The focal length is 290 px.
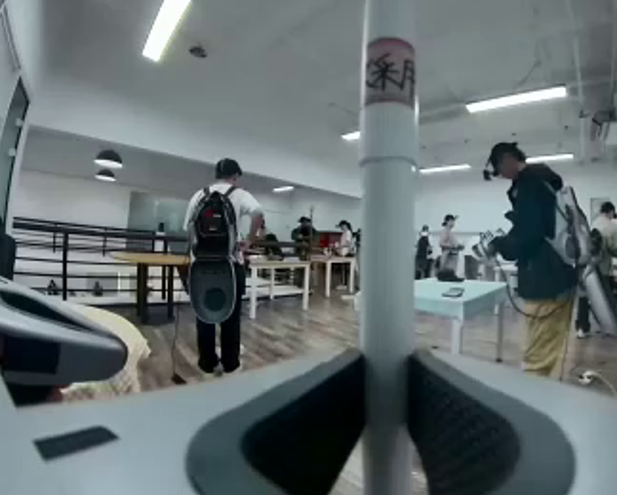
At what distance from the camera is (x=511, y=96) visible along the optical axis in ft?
7.84

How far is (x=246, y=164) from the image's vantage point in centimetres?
477.9

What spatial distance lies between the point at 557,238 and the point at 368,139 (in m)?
1.65

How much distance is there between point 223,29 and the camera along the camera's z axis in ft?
10.16

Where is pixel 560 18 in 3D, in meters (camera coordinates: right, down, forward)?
(2.497, -2.411, 1.641)

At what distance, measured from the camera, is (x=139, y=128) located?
11.997ft

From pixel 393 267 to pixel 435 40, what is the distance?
388.8cm

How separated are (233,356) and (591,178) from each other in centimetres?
671.4

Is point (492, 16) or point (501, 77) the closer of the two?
point (492, 16)

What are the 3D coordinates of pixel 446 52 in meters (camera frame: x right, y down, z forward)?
(1.640, -2.495, 2.832)

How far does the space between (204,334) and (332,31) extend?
3.44m

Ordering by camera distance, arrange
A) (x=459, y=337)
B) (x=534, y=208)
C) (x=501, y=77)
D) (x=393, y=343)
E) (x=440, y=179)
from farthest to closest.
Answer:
1. (x=440, y=179)
2. (x=501, y=77)
3. (x=459, y=337)
4. (x=534, y=208)
5. (x=393, y=343)

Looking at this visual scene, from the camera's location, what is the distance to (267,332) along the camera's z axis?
11.137ft

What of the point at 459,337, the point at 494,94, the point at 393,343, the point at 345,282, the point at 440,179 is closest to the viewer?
the point at 393,343

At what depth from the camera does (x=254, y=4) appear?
2.65 metres

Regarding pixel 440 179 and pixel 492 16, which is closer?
pixel 492 16

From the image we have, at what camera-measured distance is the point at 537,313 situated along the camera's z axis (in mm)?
1239

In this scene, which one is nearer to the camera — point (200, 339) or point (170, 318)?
point (200, 339)

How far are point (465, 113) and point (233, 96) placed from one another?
159.36 inches

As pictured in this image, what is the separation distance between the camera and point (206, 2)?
265.4 cm

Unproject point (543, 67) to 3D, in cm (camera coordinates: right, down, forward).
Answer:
(296.4, -235.7, 245.0)

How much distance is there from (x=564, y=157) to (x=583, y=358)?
14.038 ft

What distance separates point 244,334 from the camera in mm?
3289
